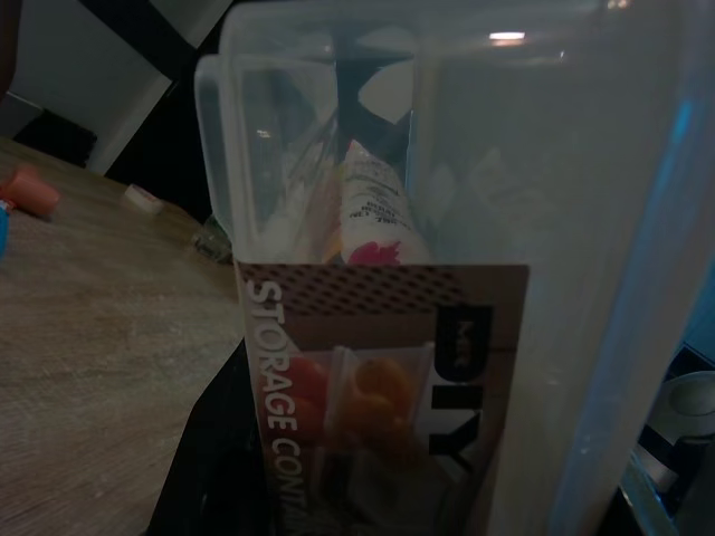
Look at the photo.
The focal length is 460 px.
camera to the surface at (x=111, y=305) distance pls
Answer in centimeters.
Answer: 44.9
What depth does the camera see the surface at (x=126, y=190) at? Answer in centimeters.
Answer: 97.6
distance from camera to the surface at (x=150, y=357)? Answer in centimeters.
Answer: 41.0
How far would I have to move to get from the surface at (x=674, y=172) to the surface at (x=594, y=96) in a straight line? Answer in centimeters.
Answer: 2.2
Measure the straight-line distance from the surface at (x=111, y=305) to the surface at (x=126, y=190). Answer in centimeters.
Answer: 62.2
